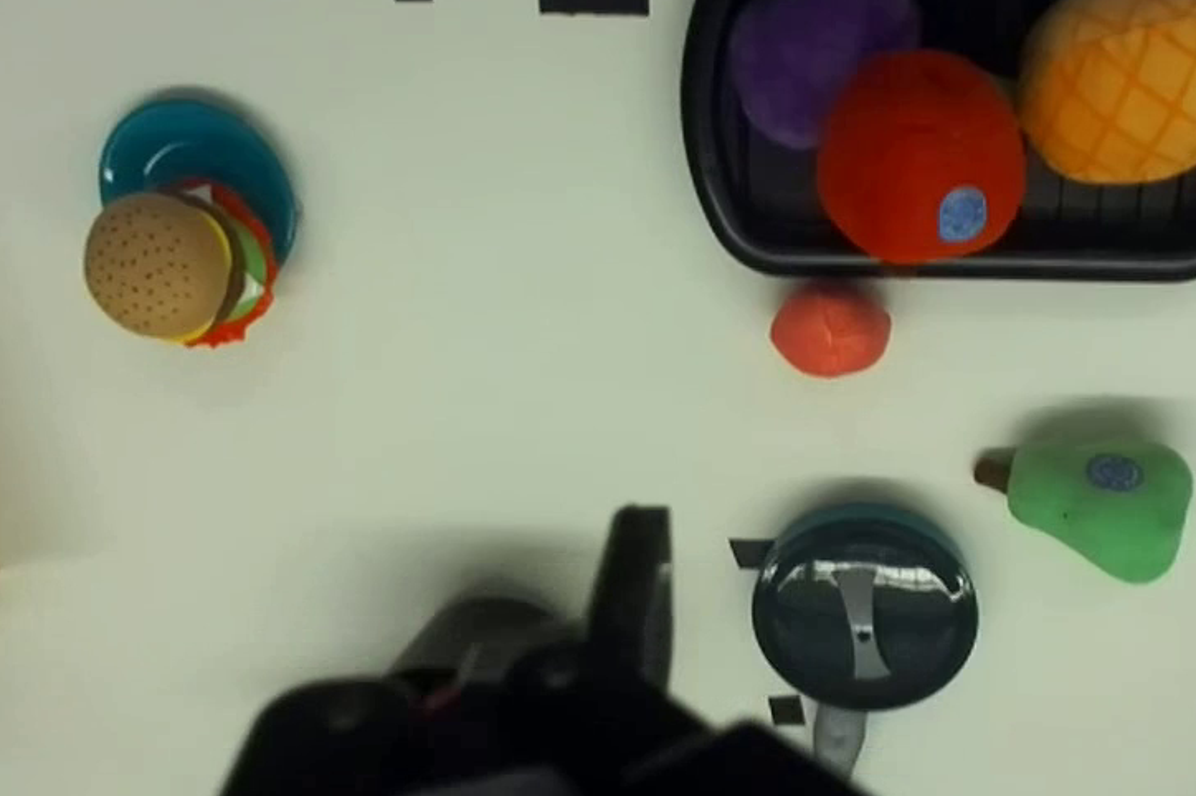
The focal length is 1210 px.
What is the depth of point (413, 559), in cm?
65.7
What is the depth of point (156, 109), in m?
0.578
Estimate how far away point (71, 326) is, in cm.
62.6
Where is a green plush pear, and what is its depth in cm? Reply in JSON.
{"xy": [1101, 492], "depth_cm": 54.0}
